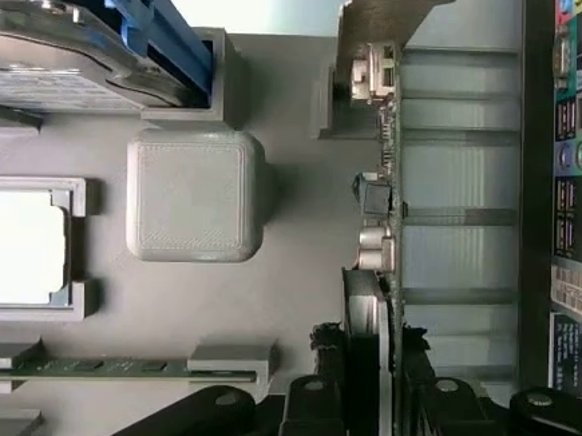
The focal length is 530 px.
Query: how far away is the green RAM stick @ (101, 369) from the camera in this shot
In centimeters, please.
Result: From the viewpoint of this photo, the green RAM stick @ (101, 369) is 24.8 cm away.
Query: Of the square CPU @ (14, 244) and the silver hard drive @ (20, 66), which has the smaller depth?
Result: Comparing the square CPU @ (14, 244) with the silver hard drive @ (20, 66), the nearer to the camera is the silver hard drive.
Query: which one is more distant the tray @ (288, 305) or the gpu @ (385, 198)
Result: As for the tray @ (288, 305) and the gpu @ (385, 198), the farther away is the tray.
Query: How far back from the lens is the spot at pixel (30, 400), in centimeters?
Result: From where the picture was taken, the spot at pixel (30, 400) is about 26.9 cm away.
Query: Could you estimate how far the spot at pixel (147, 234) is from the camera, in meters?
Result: From where the picture was taken, the spot at pixel (147, 234) is about 0.120 m away.
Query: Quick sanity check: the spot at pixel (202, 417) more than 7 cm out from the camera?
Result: yes
